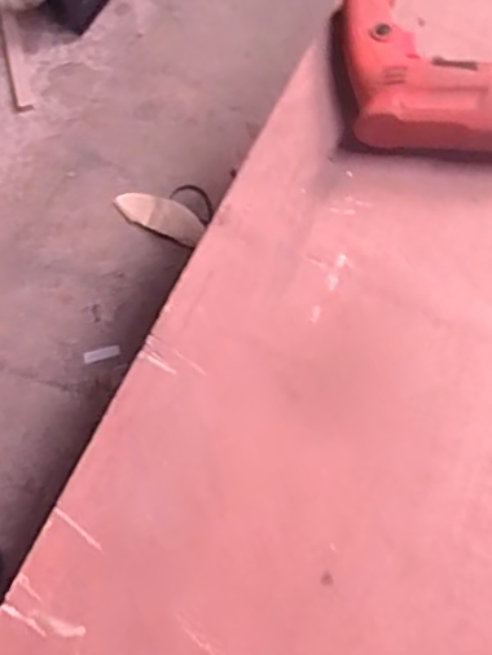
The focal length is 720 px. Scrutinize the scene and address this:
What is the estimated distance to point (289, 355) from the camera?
56.6 centimetres

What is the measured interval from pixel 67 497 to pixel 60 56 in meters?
1.418

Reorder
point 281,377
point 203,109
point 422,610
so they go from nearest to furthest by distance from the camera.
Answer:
1. point 422,610
2. point 281,377
3. point 203,109

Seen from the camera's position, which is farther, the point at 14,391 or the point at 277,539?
the point at 14,391

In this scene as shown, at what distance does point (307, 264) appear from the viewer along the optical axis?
0.583 metres

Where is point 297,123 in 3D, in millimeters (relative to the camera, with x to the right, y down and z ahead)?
(44, -177, 618)

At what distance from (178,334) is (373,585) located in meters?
0.232

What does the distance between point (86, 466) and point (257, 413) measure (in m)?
0.129

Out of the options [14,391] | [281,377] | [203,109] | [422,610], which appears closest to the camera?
[422,610]

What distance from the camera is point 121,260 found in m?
1.524

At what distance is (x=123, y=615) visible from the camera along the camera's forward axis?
0.510 meters

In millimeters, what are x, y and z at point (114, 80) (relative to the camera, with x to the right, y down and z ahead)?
(-302, -572, 1678)

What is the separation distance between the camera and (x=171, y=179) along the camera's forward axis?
1573 mm

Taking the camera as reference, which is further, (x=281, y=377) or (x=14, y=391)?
(x=14, y=391)

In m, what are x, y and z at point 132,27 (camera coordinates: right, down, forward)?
(-0.270, -0.719, 1.725)

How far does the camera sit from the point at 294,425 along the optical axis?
54.8 centimetres

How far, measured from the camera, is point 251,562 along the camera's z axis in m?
0.516

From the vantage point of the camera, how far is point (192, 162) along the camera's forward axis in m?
1.569

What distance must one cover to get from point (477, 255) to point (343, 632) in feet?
0.979

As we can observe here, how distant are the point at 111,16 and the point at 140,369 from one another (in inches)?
55.97

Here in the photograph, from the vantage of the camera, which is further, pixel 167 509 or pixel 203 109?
pixel 203 109

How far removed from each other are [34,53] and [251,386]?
1417 millimetres

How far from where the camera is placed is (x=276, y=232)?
0.592m
